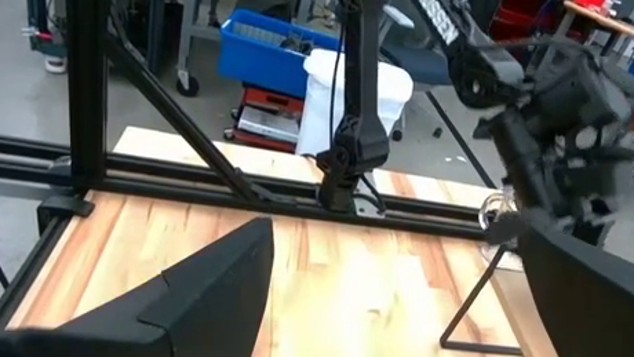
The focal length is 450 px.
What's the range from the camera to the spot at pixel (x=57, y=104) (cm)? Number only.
227.7
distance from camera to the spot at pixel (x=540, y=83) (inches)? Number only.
17.4
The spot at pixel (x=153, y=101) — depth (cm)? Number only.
60.3
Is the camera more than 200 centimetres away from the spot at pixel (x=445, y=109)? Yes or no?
Yes
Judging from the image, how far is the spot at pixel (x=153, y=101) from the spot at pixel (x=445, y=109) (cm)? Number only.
314.5
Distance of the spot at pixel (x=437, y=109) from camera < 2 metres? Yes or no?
No
